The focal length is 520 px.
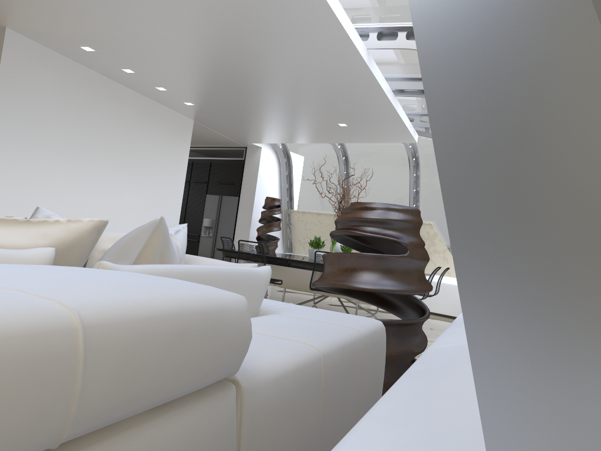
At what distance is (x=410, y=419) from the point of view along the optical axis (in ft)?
3.02

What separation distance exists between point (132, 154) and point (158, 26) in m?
3.14

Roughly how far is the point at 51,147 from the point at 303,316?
5679mm

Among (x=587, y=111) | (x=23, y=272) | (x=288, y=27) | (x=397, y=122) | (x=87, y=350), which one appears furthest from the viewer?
(x=397, y=122)

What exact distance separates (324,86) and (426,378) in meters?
5.43

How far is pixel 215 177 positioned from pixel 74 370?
11.4 meters

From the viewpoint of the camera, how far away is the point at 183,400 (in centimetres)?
85

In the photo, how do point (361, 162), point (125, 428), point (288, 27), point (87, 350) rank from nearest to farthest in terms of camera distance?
point (87, 350) < point (125, 428) < point (288, 27) < point (361, 162)

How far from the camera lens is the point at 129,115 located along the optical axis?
25.5ft

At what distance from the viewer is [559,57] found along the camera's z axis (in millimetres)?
402

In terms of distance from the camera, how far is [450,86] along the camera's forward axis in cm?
43

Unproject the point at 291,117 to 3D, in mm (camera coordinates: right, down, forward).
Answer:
(-133, -1684, 8139)

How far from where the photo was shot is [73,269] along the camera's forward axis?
3.01 ft

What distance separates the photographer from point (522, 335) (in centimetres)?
39

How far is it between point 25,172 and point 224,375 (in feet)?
20.4

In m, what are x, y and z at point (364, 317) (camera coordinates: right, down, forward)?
(0.27, 0.39, 2.22)

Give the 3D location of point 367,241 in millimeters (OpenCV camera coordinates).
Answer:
(407, 99, 3182)

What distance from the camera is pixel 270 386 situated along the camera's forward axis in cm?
112

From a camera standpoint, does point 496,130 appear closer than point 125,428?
Yes

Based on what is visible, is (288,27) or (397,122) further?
(397,122)

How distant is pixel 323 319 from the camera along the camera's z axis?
78.5 inches

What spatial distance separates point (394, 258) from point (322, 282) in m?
0.40

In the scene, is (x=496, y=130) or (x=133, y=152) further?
(x=133, y=152)
